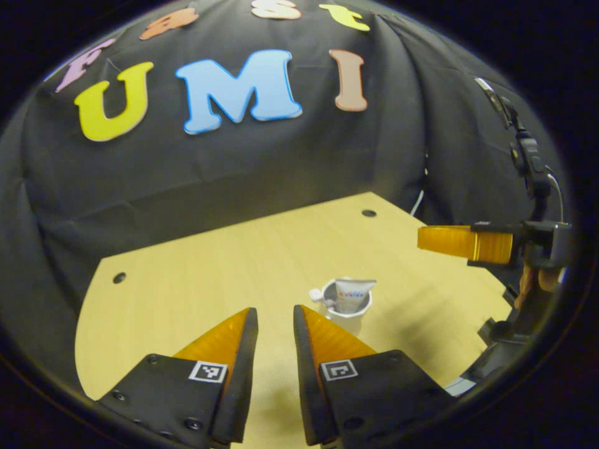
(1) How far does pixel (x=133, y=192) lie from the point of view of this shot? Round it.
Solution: 41 cm
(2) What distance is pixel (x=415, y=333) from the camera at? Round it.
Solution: 31 cm
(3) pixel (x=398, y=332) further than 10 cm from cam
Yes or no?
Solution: yes
